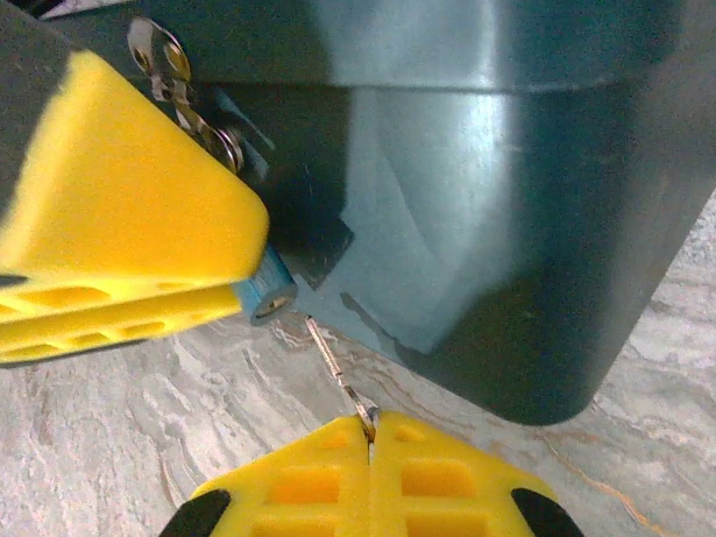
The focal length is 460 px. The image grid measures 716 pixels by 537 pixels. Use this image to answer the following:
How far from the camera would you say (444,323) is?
0.264 feet

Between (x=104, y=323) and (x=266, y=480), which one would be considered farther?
(x=104, y=323)

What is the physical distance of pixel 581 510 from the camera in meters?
0.120

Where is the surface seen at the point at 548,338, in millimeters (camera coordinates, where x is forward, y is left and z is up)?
(69, -29, -11)

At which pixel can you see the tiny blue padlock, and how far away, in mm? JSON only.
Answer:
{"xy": [261, 289], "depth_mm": 88}

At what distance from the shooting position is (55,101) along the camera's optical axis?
0.064 meters

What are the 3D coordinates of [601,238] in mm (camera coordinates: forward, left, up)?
(60, -32, 4)

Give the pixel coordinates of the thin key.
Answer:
(334, 367)

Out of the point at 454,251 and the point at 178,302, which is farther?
the point at 178,302

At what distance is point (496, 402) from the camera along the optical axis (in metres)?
0.083

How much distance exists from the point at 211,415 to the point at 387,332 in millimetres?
124

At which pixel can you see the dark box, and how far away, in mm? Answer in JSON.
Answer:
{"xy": [491, 188], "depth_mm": 58}

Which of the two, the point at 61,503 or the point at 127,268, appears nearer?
the point at 127,268

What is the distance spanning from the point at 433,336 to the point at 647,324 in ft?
0.293

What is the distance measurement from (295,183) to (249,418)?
122 millimetres

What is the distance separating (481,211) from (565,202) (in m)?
0.011

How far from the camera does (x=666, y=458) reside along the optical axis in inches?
4.63

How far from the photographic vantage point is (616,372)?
0.133 metres

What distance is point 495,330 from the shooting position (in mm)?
73

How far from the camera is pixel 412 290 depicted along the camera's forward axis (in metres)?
0.082
